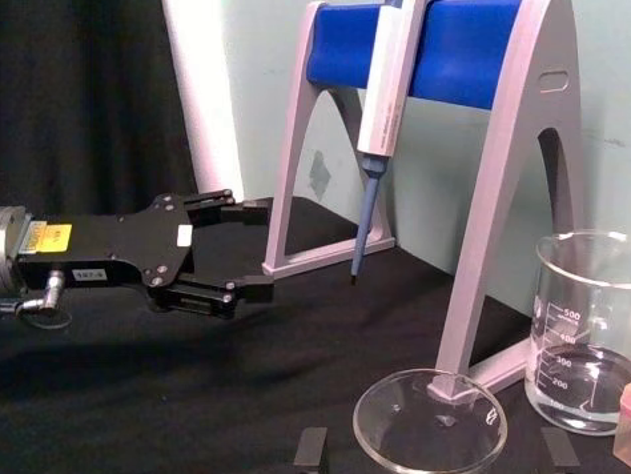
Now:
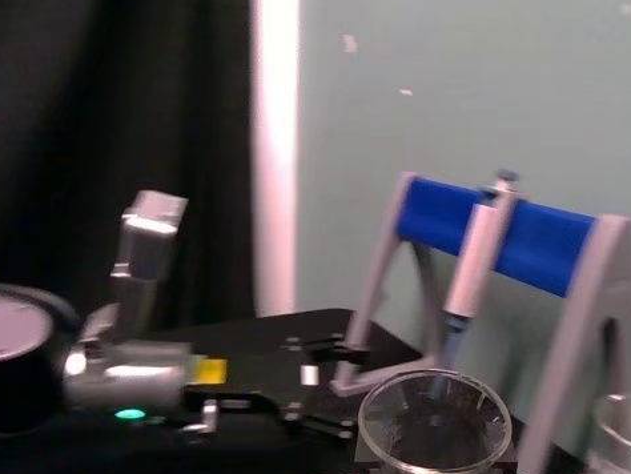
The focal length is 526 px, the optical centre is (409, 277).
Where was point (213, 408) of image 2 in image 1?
[56, 280]
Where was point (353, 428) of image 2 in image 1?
[236, 291]
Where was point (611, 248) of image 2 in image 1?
[542, 28]
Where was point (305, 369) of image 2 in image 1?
[179, 229]
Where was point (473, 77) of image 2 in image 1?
out of view
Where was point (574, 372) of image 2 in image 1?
[506, 200]
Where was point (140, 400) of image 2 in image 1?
out of view
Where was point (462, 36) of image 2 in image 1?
out of view
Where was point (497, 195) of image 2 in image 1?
out of view
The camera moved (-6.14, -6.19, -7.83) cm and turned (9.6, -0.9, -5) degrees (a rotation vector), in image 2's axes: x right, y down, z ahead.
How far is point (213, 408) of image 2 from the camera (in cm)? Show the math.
Same point in image 1: (56, 280)
Lens distortion: small
Corrected for the turn = (56, 280) rotated by (-9.6, 0.9, 5) degrees = (62, 338)
Shift in x = 62 - 213 = -151 px
Pixels from centre = 62 - 409 = -347 px
Depth = (focal length * move right - pixels from centre * move ahead) / shift = (526 * (-6.14) - (-347) * (-7.83)) / (-151) = (-3229.64 - 2717.01) / (-151) = -5946.65 / (-151) = 39.4 cm
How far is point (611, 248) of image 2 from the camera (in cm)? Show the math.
Same point in image 1: (542, 28)
Lens distortion: small
Corrected for the turn = (542, 28) rotated by (-9.6, 0.9, 5) degrees = (559, 140)
Shift in y = 140 - 248 = -108 px
Pixels from centre = 140 - 277 = -137 px
Depth = (focal length * move down - pixels from centre * move ahead) / shift = (526 * (-6.19) - (-137) * (-7.83)) / (-108) = (-3255.94 - 1072.71) / (-108) = -4328.65 / (-108) = 40.1 cm
